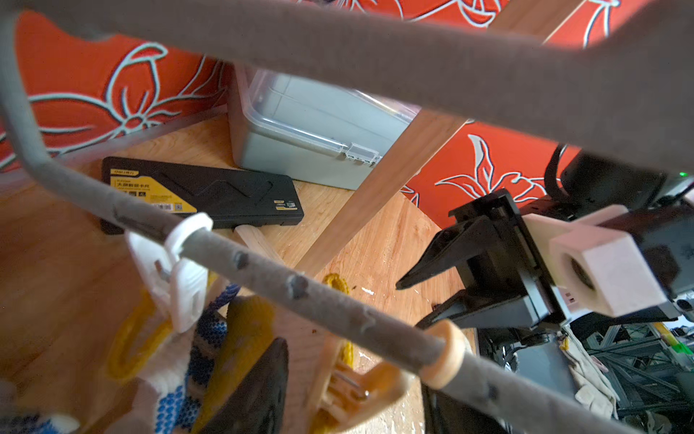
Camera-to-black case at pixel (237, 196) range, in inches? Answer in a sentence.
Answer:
It's about 14.2 inches away.
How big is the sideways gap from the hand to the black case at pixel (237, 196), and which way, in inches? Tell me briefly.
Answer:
Probably 6.6 inches to the left.
